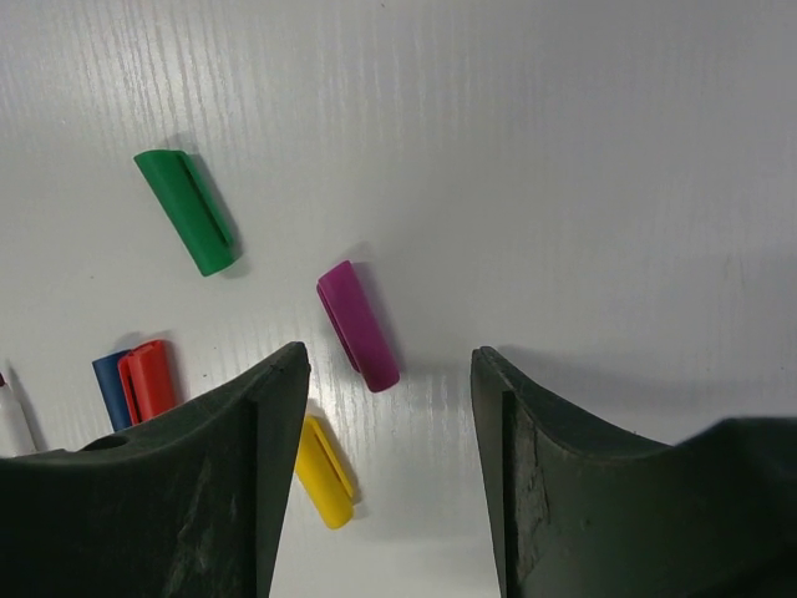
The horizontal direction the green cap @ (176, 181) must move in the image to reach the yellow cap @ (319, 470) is right.
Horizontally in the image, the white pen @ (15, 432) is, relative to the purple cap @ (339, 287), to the left.
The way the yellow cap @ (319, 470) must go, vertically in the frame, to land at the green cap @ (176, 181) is up.
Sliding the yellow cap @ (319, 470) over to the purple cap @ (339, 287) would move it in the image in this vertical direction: up.
